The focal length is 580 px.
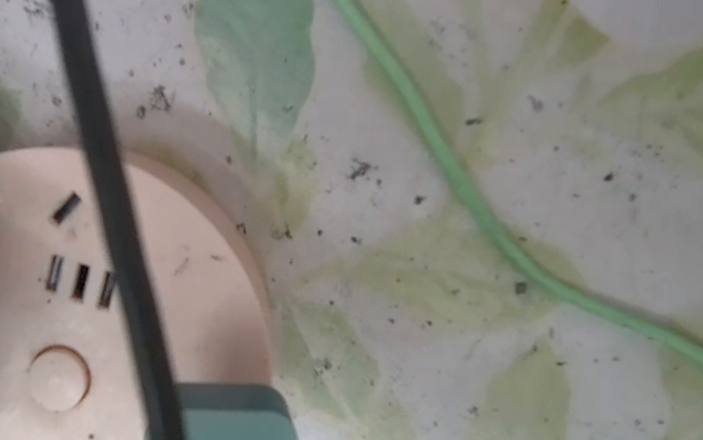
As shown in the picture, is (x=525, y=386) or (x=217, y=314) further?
(x=525, y=386)

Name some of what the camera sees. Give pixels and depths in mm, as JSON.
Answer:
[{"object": "floral desk", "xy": [644, 438], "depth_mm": 179}, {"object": "round pink socket", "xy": [184, 267], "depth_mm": 132}]

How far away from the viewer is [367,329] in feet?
0.535

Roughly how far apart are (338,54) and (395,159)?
0.096 feet

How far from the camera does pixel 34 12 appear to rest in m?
0.139

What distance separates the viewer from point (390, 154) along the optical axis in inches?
6.26

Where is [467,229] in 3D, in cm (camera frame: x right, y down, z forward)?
(2.8, 0.3, 16.4)

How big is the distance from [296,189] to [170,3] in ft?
0.181

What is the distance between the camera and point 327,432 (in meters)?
0.164

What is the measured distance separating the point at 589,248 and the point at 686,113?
1.49 inches

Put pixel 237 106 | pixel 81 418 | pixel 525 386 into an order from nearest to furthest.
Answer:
pixel 81 418
pixel 237 106
pixel 525 386

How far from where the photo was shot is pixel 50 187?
0.402ft

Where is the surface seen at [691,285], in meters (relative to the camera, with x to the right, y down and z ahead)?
(0.085, 0.017, 0.176)

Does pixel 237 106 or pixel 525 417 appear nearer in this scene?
pixel 237 106

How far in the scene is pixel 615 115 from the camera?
0.167 metres

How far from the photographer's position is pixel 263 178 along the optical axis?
0.505 feet

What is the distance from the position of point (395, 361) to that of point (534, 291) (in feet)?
0.133

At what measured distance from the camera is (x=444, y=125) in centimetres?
16.0
